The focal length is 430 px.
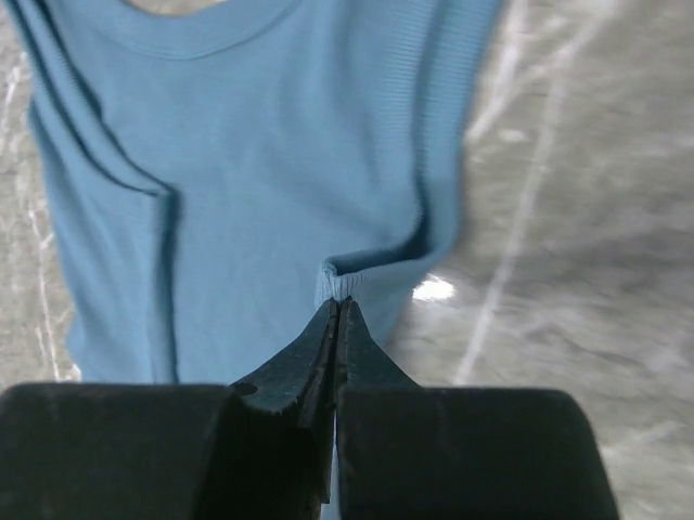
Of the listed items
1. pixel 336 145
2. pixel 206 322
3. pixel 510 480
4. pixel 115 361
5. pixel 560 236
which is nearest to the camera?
pixel 510 480

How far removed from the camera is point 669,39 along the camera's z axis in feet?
0.46

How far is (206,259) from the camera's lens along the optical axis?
240mm

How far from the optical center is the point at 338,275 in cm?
15.9

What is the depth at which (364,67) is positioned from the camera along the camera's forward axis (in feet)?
0.59

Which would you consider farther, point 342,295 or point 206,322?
point 206,322

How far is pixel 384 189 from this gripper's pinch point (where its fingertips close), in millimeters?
67

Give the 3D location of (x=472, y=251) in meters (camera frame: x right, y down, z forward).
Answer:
(0.050, -0.003, 0.184)

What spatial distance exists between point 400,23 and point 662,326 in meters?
0.16

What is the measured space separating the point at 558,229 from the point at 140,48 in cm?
22.0

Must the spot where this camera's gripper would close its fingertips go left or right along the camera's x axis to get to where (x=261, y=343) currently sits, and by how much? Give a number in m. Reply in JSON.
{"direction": "left", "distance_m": 0.048}

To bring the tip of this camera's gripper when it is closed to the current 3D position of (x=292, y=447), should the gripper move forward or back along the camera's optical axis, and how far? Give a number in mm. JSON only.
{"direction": "back", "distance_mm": 98}

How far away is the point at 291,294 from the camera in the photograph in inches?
8.86

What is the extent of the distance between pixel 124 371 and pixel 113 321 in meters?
0.04

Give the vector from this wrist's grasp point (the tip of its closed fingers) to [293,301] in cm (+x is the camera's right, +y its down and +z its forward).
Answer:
(-2.8, 0.5, 7.7)

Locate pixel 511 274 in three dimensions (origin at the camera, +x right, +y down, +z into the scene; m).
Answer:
(0.066, 0.007, 0.180)

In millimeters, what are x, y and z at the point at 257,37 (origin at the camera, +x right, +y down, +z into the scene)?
(-45, -100, 192)

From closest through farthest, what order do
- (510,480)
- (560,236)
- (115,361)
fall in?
(510,480)
(560,236)
(115,361)

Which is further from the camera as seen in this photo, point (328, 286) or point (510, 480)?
point (328, 286)

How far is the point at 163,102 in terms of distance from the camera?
0.22 meters

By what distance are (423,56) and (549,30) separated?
1.81 inches

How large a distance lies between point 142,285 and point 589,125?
25.0 centimetres

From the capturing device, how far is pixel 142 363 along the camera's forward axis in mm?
286

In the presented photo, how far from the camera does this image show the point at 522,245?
17.5 centimetres

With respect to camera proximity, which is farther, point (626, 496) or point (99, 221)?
point (99, 221)

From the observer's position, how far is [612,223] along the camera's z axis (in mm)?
161

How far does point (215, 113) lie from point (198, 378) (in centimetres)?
16.3
